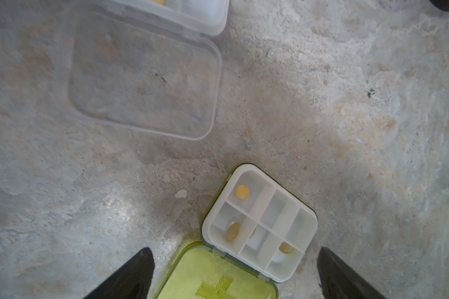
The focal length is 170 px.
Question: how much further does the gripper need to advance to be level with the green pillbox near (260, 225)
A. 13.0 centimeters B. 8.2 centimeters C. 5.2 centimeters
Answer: C

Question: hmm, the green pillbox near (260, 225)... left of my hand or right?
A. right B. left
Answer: A

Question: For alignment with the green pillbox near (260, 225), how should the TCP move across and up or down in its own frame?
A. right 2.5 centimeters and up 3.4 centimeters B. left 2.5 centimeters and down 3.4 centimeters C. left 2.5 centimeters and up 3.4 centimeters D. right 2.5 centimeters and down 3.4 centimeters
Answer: D

